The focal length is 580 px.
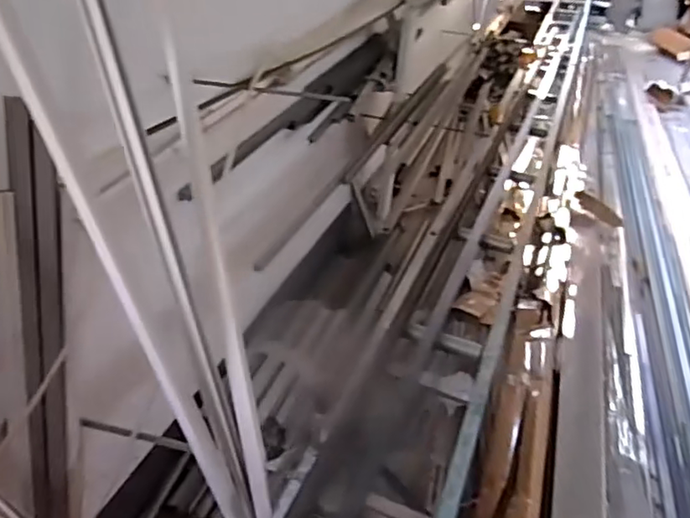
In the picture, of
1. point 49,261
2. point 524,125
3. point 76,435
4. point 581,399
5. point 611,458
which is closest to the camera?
point 49,261

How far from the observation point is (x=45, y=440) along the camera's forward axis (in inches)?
37.14

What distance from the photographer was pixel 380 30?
8.391ft

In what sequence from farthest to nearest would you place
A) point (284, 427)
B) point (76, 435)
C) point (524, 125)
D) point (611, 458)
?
1. point (524, 125)
2. point (611, 458)
3. point (284, 427)
4. point (76, 435)

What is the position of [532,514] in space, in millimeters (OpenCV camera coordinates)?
(493, 670, 1599)

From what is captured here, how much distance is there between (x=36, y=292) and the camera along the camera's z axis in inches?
34.04

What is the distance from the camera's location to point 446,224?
64.86 inches

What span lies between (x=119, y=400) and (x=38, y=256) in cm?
35.3

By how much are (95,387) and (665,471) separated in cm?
175.7

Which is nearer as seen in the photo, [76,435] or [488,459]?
[76,435]

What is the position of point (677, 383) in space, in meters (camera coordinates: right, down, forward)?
(1.255, 0.467, 2.295)

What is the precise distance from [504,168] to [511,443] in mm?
869

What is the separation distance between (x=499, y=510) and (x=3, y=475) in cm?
121.7

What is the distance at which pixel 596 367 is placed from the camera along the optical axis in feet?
7.613

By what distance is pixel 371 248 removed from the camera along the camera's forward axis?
8.900ft

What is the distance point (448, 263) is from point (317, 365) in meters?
0.520

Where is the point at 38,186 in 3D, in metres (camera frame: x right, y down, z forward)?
(-0.435, -0.103, 0.810)

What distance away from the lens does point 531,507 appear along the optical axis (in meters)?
1.610

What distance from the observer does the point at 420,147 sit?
2.092 meters

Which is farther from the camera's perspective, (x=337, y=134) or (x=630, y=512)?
(x=337, y=134)

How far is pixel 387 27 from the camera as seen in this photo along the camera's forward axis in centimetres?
251.9

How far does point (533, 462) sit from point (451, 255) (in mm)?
659

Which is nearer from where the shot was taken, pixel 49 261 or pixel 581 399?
pixel 49 261
